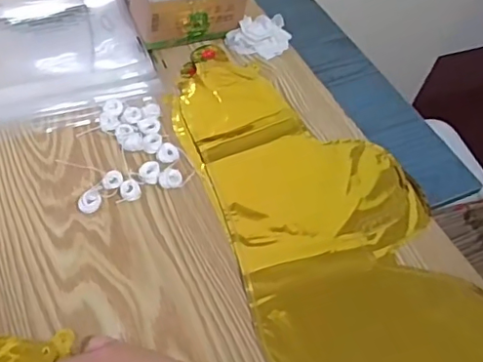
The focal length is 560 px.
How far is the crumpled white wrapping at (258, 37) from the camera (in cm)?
66.3
